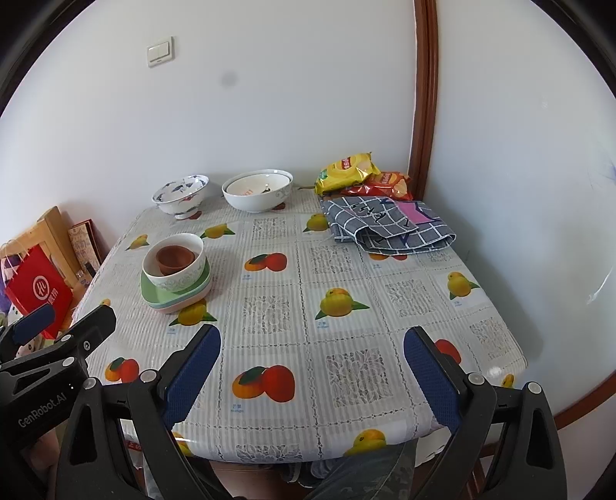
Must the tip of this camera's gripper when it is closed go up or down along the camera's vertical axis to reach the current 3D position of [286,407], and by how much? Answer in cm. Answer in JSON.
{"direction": "down", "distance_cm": 14.3}

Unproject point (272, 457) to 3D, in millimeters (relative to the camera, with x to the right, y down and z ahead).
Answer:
(-48, 233, 208)

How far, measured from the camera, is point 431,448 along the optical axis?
0.778 ft

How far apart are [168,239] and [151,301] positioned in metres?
0.129

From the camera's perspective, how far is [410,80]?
0.551 m

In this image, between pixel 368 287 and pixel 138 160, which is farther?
pixel 138 160

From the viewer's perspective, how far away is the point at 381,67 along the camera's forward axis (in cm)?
52.4

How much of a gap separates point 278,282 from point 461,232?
541mm

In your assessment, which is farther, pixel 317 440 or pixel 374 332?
pixel 374 332

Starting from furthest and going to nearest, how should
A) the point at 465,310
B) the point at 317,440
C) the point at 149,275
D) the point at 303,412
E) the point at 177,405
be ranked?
the point at 465,310 → the point at 149,275 → the point at 303,412 → the point at 317,440 → the point at 177,405

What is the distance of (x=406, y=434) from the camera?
0.222 meters

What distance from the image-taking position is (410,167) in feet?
2.450

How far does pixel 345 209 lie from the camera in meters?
0.508

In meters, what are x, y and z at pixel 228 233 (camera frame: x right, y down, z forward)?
(-0.199, -0.068, 0.532)

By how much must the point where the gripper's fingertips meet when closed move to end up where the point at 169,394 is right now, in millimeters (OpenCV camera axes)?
(-51, 9, -68)

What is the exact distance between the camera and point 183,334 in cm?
32.7

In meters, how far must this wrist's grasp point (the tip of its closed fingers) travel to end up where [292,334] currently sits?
0.220

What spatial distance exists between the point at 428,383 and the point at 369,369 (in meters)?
0.229

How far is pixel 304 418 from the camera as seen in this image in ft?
0.796

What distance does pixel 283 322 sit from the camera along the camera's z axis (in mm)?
350

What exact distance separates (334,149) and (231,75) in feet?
1.315

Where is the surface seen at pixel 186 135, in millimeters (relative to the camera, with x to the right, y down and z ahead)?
(-389, -391, 580)

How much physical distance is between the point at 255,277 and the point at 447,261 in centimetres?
39.6

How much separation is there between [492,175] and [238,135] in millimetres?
713

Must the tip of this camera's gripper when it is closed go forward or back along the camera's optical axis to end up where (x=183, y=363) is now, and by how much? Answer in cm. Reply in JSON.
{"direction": "back", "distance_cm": 5.2}

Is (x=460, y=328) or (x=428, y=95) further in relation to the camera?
(x=428, y=95)

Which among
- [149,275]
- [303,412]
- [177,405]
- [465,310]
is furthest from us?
[465,310]
